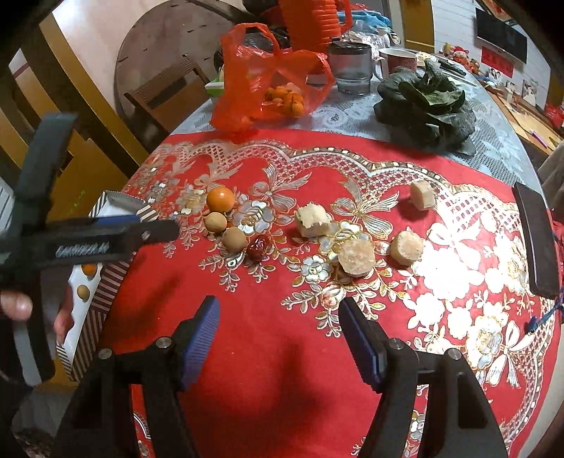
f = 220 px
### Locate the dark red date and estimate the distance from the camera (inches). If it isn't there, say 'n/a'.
(258, 247), 7.9 in

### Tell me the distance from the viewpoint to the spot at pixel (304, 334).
6.6 in

